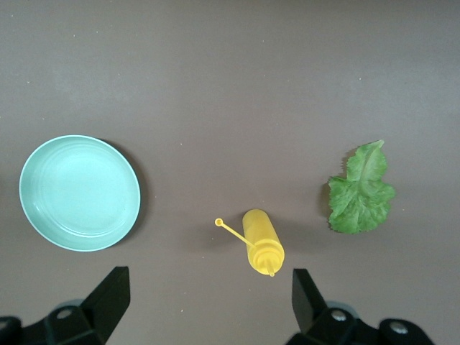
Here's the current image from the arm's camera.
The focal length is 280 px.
Q: In this image, is the yellow squeeze bottle @ (261, 248) less than 40 centimeters from the tips of the fingers?
A: yes
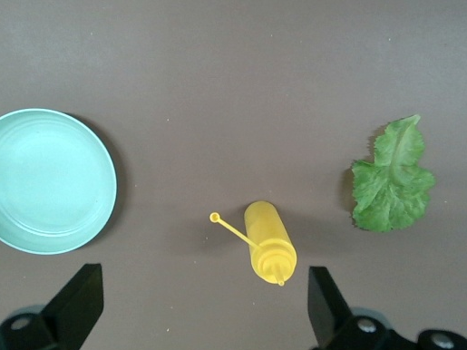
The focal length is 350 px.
Q: In this image, is the yellow squeeze bottle @ (267, 245) less than 10 centimeters from the tips of the fingers?
A: no
